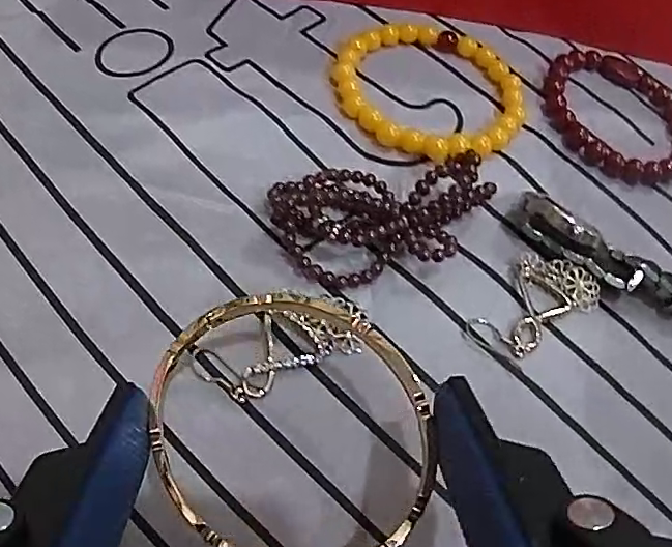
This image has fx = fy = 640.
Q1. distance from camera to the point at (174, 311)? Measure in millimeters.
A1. 156 mm

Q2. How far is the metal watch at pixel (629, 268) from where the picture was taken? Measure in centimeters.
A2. 17.4 cm

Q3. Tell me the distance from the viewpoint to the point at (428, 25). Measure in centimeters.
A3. 21.6 cm

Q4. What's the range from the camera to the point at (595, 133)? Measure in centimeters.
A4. 20.8 cm

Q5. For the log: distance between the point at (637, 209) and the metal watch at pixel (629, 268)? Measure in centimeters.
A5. 3.2 cm

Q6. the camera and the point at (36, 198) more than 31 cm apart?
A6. no

